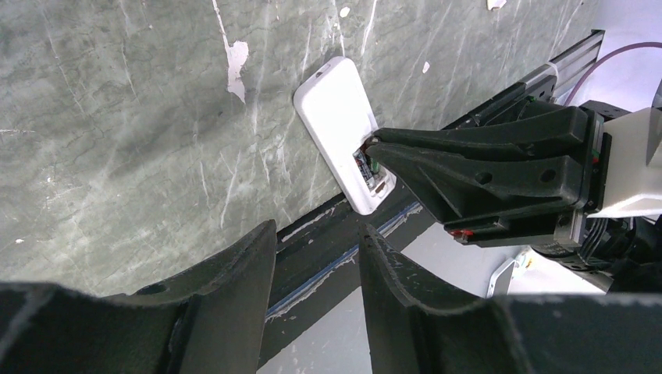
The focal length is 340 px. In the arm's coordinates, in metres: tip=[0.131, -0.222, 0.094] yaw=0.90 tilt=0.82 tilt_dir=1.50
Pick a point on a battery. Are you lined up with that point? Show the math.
Battery: at (359, 157)
Spot straight below the gripper: (227, 169)
Gap right in the picture: about 0.094 m
Gap up in the picture: about -0.009 m (as if seen from straight overhead; perspective puts the point's pixel above the landing spot)
Picture right, in the arm's axes = (cos(yaw), sin(yaw)) = (cos(0.90), sin(0.90)) = (0.622, 0.783)
Picture up, in the arm's axes = (-sin(yaw), cos(yaw)) = (-0.783, 0.622)
Move = gap right * picture right + gap up * picture up = 0.094 * (0.622, 0.783) + (-0.009) * (-0.783, 0.622) = (0.066, 0.068) m
Target = tip + move = (0.131, -0.222) + (0.066, 0.068) = (0.197, -0.154) m
Length of the move = sqrt(0.066^2 + 0.068^2) = 0.095 m
Lined up (within 0.02 m)? 0.095 >= 0.02, so no
